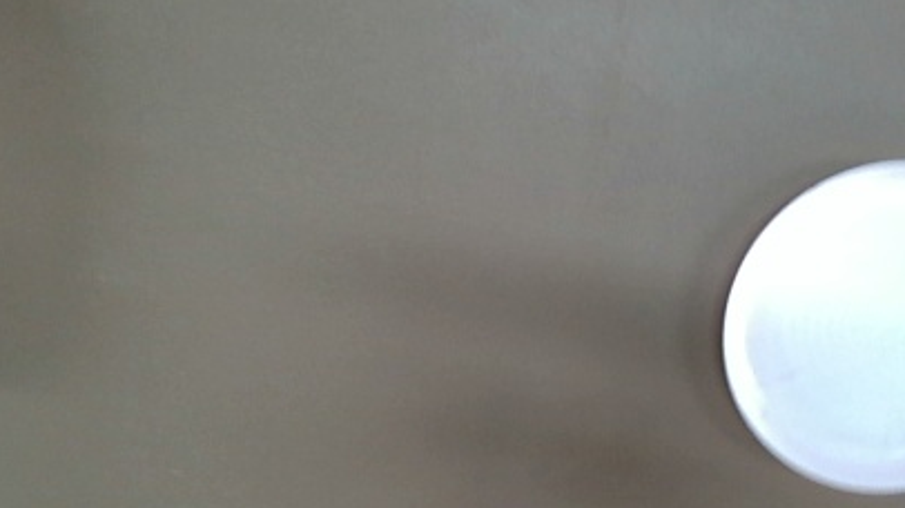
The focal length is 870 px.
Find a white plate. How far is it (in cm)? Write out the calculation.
Location: (894, 315)
Endpoints: (893, 161), (893, 491)
Span in the image = 491 - 161 = 330 px
Actual span ≈ 18.8 cm
Distance = focal length * actual span / span in the image = 870 * 18.8 / 330 = 49.6 cm
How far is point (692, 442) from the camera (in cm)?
51.6
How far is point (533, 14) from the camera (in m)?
0.47
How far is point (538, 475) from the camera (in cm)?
52.7
